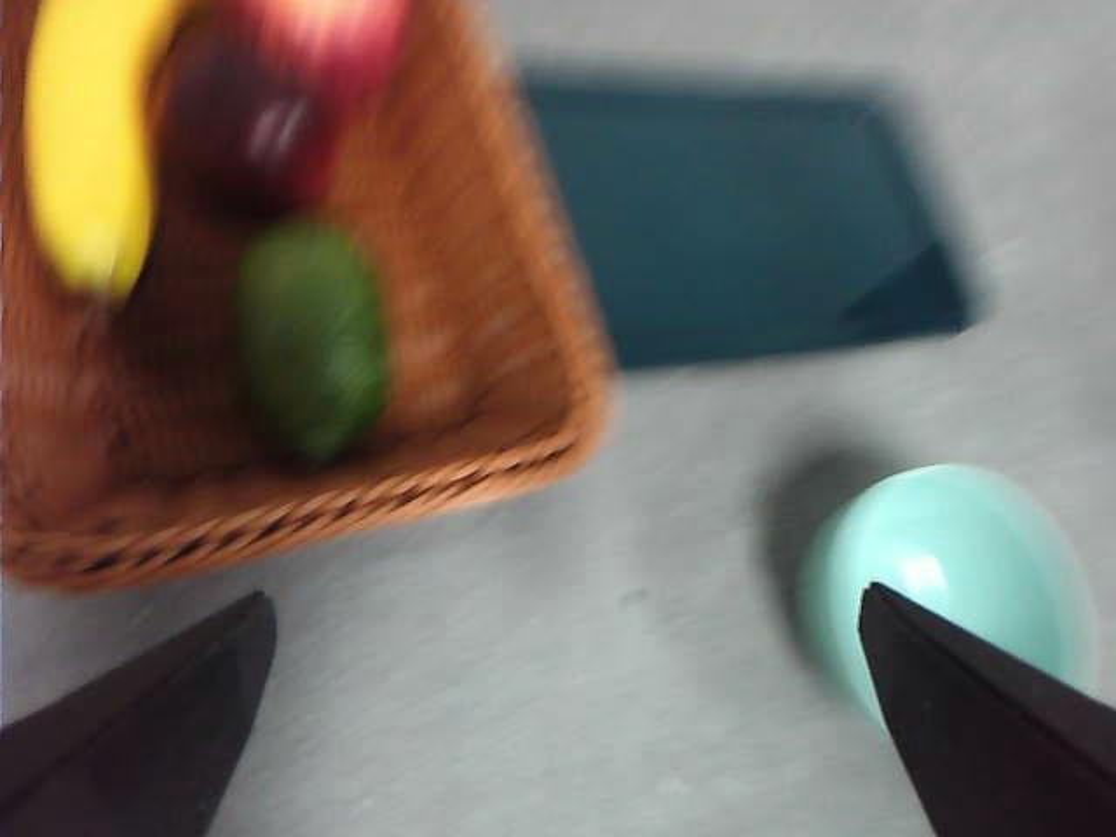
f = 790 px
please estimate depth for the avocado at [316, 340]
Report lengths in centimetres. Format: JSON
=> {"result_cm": 25.5}
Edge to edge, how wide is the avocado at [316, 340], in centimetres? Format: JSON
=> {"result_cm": 4.6}
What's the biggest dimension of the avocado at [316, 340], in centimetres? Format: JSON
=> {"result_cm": 8.3}
